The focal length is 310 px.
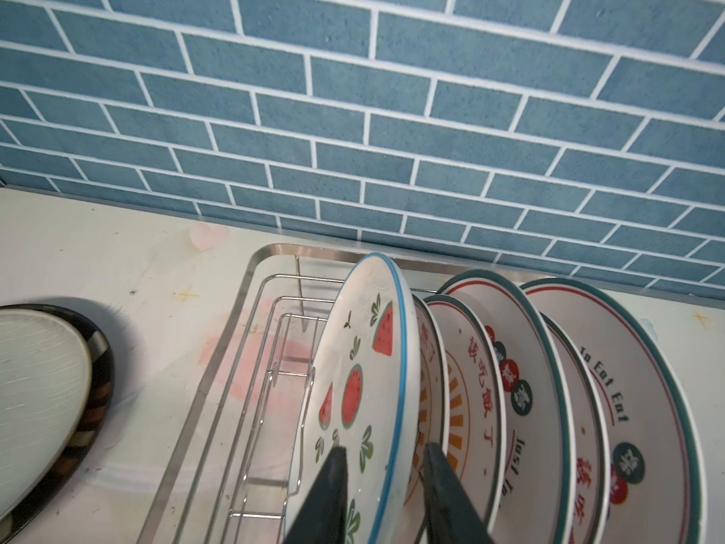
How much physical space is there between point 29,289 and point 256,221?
0.266 meters

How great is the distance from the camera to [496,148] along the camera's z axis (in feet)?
1.135

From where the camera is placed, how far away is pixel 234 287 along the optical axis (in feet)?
1.311

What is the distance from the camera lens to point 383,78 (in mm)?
315

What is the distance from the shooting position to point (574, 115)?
12.13 inches

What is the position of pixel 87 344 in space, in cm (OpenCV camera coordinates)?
(-26.5, 6.7, 31.1)

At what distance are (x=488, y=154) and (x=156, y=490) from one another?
0.454 meters

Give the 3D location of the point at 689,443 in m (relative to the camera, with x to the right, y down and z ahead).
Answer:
(0.140, 0.068, 0.118)

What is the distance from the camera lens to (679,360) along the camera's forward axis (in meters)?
0.371

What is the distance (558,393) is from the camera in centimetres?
12.8

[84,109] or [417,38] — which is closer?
[417,38]

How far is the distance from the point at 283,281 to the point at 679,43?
1.481ft

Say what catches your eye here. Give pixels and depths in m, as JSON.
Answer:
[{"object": "glossy round watermelon plate", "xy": [358, 376], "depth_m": 0.192}]

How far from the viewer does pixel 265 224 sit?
49.4cm

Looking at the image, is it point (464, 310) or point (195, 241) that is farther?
point (195, 241)

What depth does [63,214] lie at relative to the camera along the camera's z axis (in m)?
0.455

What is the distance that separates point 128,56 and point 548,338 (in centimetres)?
45.5

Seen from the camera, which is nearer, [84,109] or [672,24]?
[672,24]
